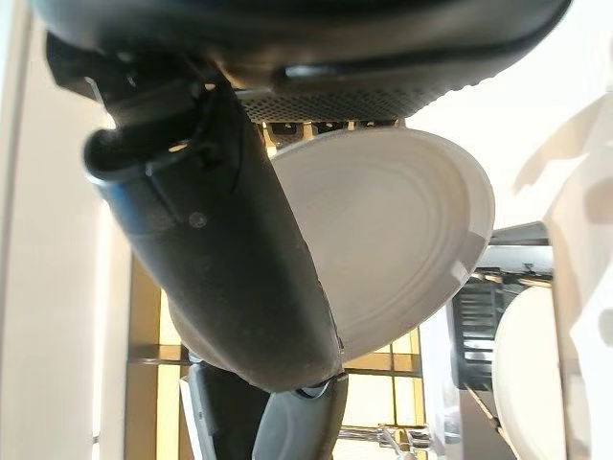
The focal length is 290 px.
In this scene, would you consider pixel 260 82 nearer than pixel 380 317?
Yes

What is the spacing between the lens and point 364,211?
17.4cm

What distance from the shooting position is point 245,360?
79mm

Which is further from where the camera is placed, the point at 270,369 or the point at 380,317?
the point at 380,317

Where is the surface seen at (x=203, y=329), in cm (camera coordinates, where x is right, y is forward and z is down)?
(-2.6, 7.4, 2.3)

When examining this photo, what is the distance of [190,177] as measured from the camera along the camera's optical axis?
2.10 inches

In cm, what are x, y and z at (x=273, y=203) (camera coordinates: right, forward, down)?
(-0.8, 6.9, -0.9)

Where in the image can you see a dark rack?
(472,323)

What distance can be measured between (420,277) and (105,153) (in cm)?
21.2

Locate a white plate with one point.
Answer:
[397,224]

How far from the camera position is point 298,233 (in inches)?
3.05

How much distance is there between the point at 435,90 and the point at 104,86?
67 millimetres

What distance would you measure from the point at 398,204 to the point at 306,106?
0.115 meters

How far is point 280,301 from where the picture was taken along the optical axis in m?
0.072

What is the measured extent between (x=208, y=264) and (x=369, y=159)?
4.19 inches

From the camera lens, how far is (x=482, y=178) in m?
0.159

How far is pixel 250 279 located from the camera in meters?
0.066

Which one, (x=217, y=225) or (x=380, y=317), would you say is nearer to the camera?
(x=217, y=225)

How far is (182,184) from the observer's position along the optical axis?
2.10 inches
